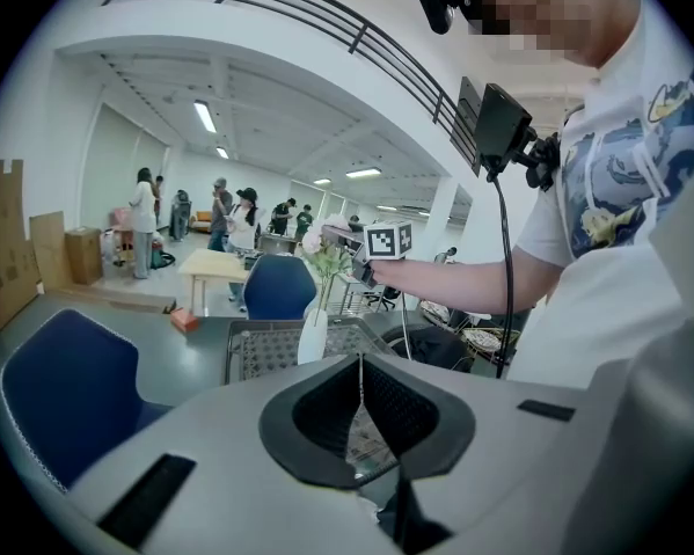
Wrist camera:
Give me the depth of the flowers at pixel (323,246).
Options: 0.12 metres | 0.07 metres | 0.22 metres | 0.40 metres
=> 0.40 metres
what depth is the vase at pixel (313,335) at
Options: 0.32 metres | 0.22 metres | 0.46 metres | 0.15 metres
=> 0.46 metres
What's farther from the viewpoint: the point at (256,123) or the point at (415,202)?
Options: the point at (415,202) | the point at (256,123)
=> the point at (415,202)
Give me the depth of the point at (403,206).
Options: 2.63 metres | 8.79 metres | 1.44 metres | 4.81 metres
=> 4.81 metres
